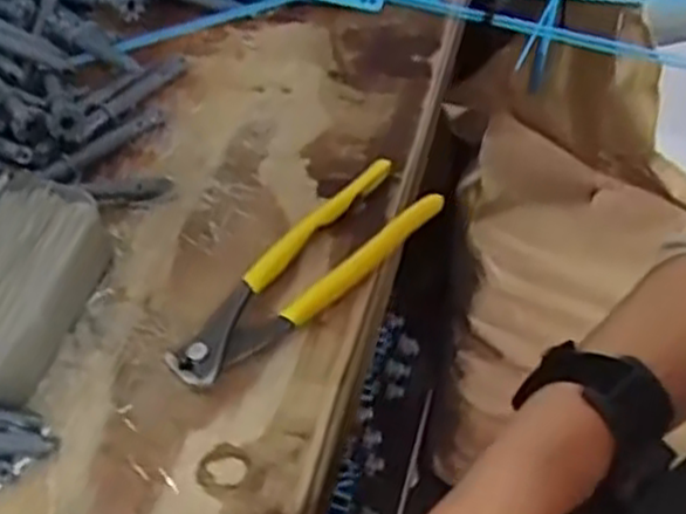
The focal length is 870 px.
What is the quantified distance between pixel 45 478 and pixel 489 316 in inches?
27.87

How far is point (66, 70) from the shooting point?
0.561 m

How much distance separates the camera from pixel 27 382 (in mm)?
417

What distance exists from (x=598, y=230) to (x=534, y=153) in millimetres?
106

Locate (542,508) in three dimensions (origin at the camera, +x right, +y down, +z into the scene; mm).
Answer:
(77, 97, 340)

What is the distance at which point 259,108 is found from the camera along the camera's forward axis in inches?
21.99

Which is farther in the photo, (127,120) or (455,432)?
(455,432)

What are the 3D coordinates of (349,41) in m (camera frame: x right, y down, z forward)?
(0.004, -0.144, 0.586)

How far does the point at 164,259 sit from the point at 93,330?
56 mm

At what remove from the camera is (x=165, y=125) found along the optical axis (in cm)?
55.0

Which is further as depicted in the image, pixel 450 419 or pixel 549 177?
pixel 450 419

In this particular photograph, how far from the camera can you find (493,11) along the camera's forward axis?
1.915 feet

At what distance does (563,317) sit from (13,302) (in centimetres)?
70.1

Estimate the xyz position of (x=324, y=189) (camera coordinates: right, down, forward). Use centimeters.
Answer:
(-1.0, -3.9, 50.2)

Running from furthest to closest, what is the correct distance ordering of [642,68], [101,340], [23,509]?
[642,68], [101,340], [23,509]

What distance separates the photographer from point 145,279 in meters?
0.473

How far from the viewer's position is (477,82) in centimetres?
85.1

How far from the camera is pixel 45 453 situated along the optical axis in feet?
1.338

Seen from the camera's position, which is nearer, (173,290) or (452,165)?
(173,290)

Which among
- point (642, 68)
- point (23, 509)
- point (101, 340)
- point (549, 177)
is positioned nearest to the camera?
point (23, 509)

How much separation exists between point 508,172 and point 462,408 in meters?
0.314

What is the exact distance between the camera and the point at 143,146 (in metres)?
0.539

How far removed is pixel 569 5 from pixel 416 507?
77.0 cm
